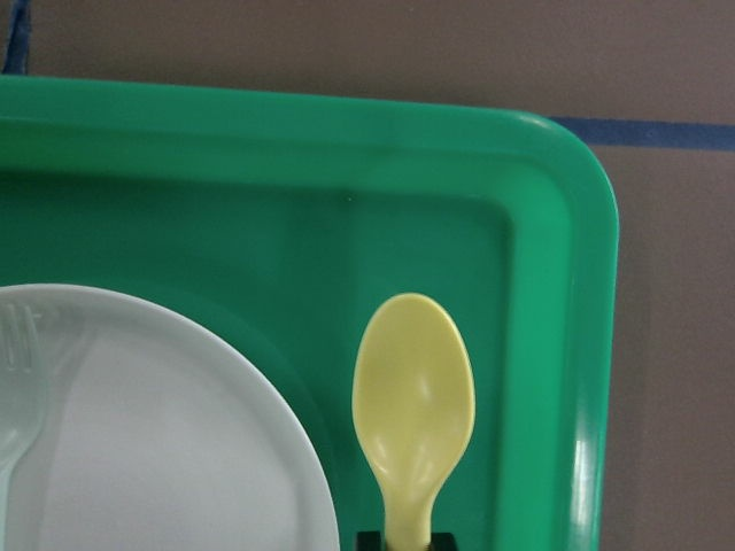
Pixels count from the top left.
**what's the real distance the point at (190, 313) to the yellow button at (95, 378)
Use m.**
no yellow button visible

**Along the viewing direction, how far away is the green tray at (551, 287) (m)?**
0.18 meters

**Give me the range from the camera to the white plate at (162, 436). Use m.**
0.19 meters

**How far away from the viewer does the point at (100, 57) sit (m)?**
0.19 meters

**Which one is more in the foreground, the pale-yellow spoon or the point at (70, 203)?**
the pale-yellow spoon

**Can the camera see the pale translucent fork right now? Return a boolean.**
true

